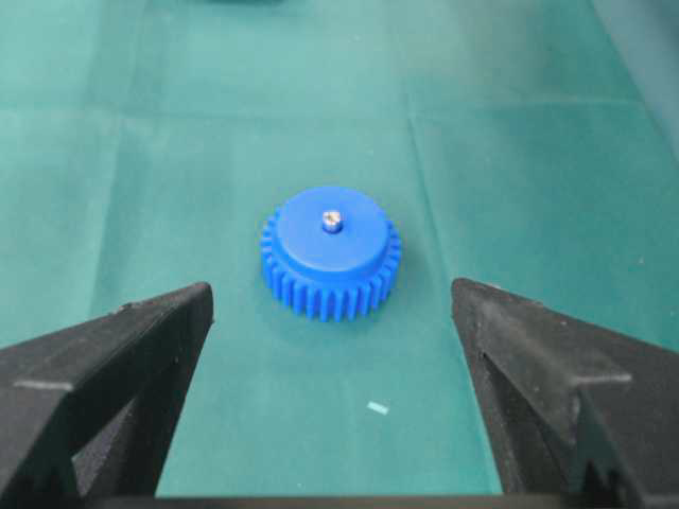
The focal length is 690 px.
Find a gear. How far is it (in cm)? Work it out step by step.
Position in the image: (331, 244)
Opposite edges: (261, 253), (400, 253)
Apparent size = 400 - 261 = 139 px
Actual size ≈ 8.8 cm
Distance from the camera = focal length · actual size / apparent size = 690 · 8.8 / 139 = 43.7 cm
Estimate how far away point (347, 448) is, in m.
0.38
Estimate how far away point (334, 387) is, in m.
0.41
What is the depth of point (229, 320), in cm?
43.1
